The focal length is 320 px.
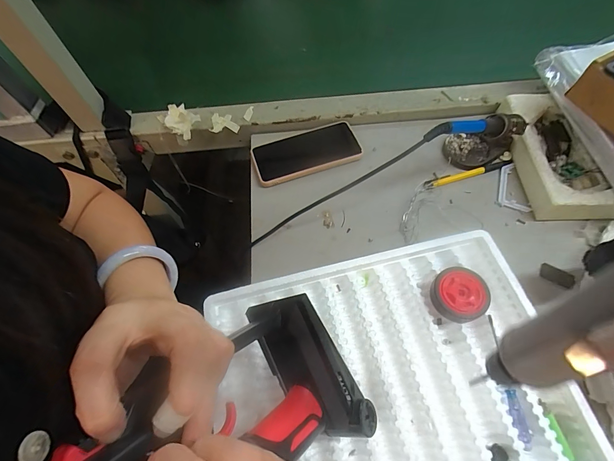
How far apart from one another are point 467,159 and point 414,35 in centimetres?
40.1

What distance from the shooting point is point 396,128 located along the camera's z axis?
0.52m

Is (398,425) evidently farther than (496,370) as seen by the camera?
Yes

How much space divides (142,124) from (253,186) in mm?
213

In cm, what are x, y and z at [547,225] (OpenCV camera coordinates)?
(32.4, -0.6, 43.3)

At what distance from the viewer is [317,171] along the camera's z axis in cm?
49.0

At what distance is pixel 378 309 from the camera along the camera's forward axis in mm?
382

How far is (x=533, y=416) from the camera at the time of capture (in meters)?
0.31

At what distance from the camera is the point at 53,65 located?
423mm

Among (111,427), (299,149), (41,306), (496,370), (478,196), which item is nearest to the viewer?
(111,427)

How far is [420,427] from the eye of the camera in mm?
325

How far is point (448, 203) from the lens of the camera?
1.493ft

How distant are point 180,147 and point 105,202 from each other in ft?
0.71

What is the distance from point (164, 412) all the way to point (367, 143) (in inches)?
17.68

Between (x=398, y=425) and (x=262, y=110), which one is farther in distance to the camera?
(x=262, y=110)

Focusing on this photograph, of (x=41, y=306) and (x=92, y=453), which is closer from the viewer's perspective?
(x=92, y=453)

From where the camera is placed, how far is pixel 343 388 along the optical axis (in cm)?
26.8

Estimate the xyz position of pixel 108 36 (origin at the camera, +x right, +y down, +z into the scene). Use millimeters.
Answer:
(-441, -431, 718)

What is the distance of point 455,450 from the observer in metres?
0.32

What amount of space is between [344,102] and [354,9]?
36.0 cm

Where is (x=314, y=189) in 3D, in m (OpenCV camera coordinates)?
(0.011, -0.060, 0.470)

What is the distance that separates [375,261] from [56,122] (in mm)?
540

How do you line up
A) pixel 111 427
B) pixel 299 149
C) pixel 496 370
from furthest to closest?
pixel 299 149 → pixel 496 370 → pixel 111 427
